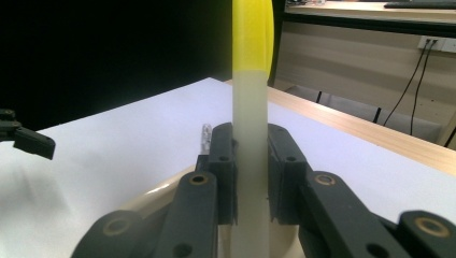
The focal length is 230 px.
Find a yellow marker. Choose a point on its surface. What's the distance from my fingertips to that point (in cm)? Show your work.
Where the fingertips would meet: at (246, 142), depth: about 11.2 cm
Yellow marker: at (252, 11), depth: about 9.2 cm
Ahead = object depth - fingertip depth = 9.2 - 11.2 = -2.0 cm
Right of the fingertips: about 0.1 cm
Down from the fingertips: about -5.3 cm
Total distance = sqrt(ahead^2 + right^2 + down^2) = sqrt((-2.0)^2 + 0.1^2 + (-5.3)^2) = 5.7 cm
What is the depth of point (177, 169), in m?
0.302
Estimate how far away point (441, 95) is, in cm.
111.3
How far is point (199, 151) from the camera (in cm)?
33.3
